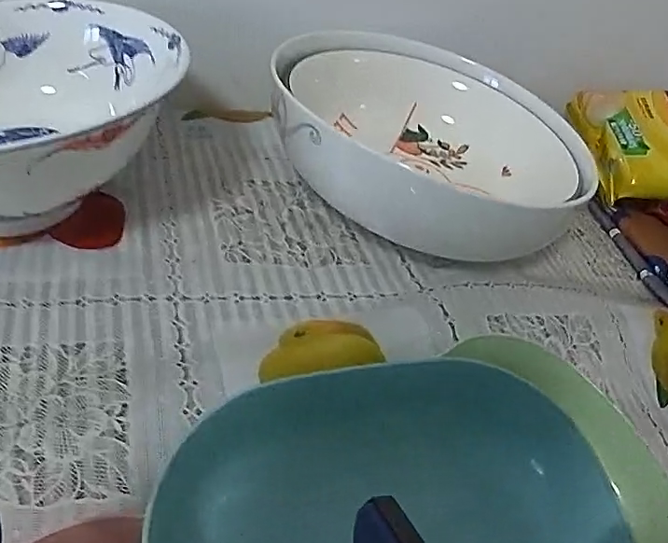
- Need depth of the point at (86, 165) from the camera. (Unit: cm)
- 21.1 centimeters.
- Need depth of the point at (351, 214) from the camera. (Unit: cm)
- 28.4 centimeters.
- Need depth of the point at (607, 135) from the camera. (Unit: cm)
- 39.6 centimeters.
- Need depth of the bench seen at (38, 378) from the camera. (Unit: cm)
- 19.7 centimeters.
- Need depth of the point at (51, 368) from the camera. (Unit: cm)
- 20.2 centimeters.
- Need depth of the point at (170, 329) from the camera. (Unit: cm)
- 23.2 centimeters.
